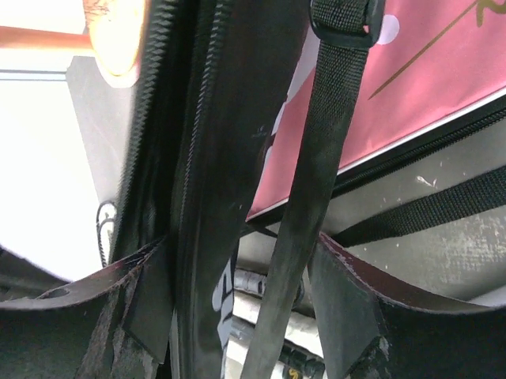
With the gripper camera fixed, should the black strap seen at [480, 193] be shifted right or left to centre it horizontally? left
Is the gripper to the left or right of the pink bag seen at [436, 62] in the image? left
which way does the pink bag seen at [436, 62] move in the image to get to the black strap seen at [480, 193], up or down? down
